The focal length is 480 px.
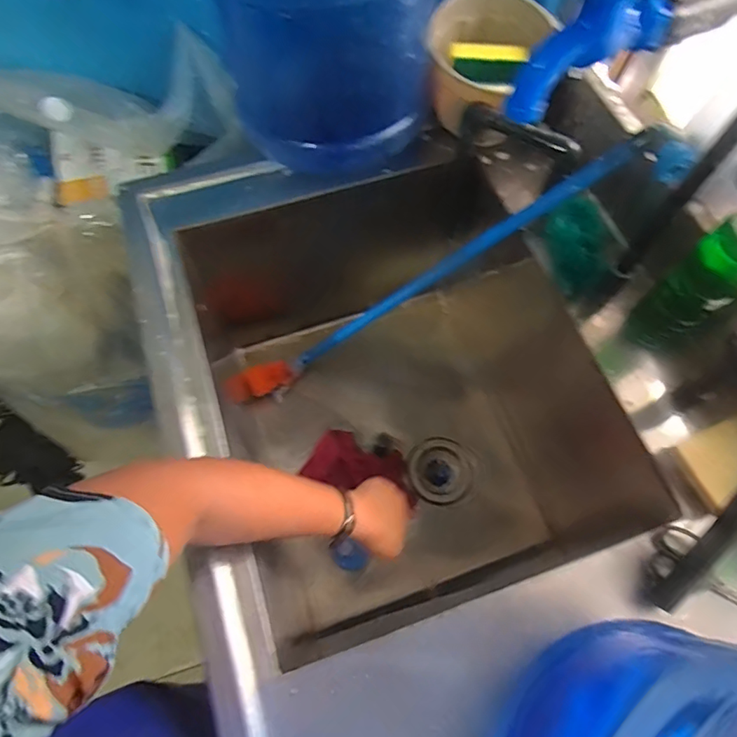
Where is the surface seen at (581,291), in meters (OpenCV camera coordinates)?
(0.265, -0.097, 0.605)

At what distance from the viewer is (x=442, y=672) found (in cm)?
43.7

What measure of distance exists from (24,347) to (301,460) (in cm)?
47.5

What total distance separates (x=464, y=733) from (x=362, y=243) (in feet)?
2.287

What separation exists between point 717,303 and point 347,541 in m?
0.590

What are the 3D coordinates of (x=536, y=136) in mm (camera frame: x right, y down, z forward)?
(204, -282, 588)

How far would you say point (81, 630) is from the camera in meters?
0.226

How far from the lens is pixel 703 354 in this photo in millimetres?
537

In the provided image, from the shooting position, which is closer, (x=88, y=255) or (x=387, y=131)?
(x=387, y=131)

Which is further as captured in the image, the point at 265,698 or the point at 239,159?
the point at 239,159

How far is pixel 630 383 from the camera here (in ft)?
2.000

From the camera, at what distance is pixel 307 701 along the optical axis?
1.403ft

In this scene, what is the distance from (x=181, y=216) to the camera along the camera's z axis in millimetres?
642

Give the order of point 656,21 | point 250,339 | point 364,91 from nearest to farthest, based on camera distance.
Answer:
point 656,21 < point 364,91 < point 250,339

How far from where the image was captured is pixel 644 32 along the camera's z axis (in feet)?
0.769

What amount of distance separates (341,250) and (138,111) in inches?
14.23

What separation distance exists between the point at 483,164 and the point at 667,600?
56.3 centimetres

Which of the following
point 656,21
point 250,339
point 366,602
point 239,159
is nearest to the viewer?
point 656,21

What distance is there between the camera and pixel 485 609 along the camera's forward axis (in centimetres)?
45.5

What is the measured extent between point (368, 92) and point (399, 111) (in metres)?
0.045

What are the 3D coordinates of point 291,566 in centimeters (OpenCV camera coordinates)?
(-12.4, 31.6, 77.4)

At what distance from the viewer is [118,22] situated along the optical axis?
789 millimetres

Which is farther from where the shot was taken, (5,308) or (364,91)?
(5,308)
